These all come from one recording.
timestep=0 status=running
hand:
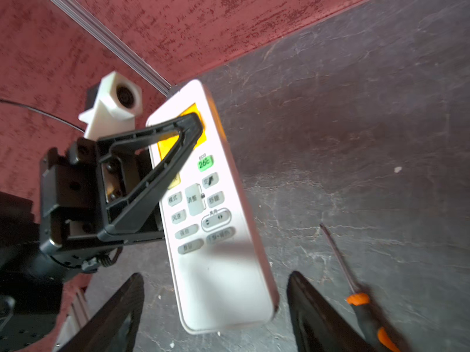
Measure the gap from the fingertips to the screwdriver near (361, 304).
roughly 184 mm
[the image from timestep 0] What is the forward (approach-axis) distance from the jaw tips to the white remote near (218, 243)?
roughly 13 mm
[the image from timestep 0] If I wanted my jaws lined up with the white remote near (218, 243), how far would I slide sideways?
right 4 mm
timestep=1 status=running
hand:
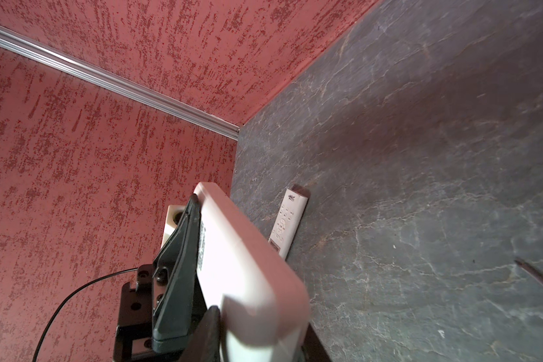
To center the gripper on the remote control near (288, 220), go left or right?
right
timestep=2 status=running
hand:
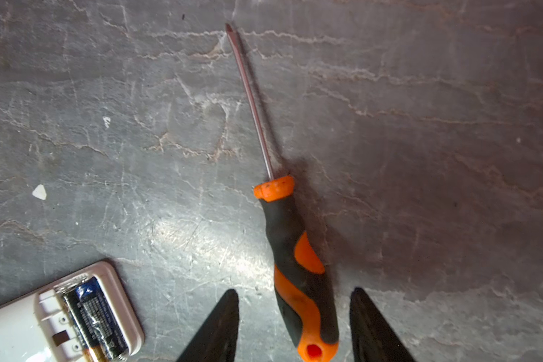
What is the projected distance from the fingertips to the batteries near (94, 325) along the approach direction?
roughly 21 mm
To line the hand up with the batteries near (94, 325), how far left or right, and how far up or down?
left 105 mm, then down 45 mm
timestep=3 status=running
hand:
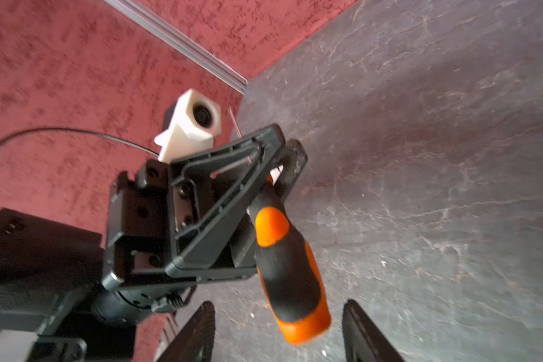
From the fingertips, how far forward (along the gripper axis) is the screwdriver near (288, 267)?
roughly 6 mm
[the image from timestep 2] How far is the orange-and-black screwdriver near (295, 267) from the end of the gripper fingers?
roughly 16 mm
